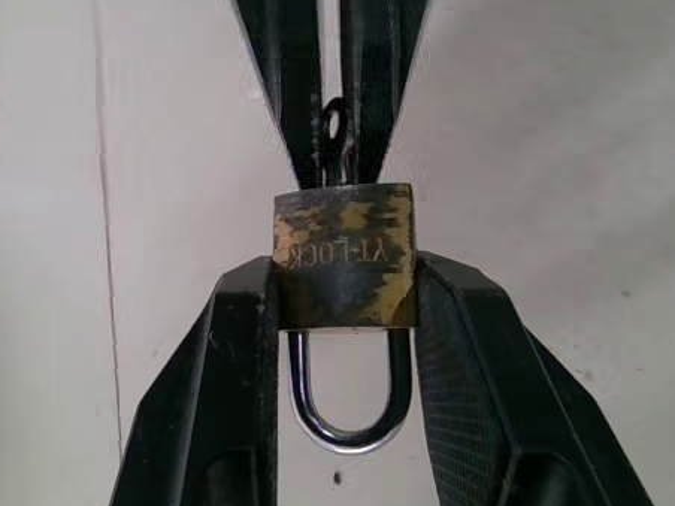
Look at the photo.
Query: From where this photo was taken, how far away is the key @ (x=332, y=136)?
Result: 0.106 m.
Query: Please report the distance between the lens and point (x=611, y=247).
Result: 0.153 m.
Query: Give me the range from the camera to the brass padlock @ (x=344, y=255).
Result: 0.095 m.
